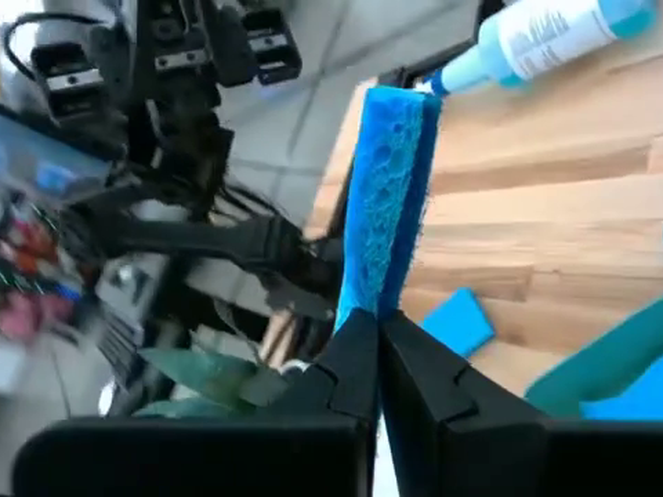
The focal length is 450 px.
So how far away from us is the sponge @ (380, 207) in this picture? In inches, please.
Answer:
About 3.8 in from the camera.
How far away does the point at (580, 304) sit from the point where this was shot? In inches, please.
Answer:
15.8 in or so.
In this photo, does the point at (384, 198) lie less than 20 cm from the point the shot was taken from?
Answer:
yes
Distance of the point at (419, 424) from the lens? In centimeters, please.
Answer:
Roughly 6.9 cm from the viewpoint.
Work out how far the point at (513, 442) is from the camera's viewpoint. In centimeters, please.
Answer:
About 4.1 cm.
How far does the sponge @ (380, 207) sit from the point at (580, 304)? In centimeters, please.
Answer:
The distance is about 37.6 cm.
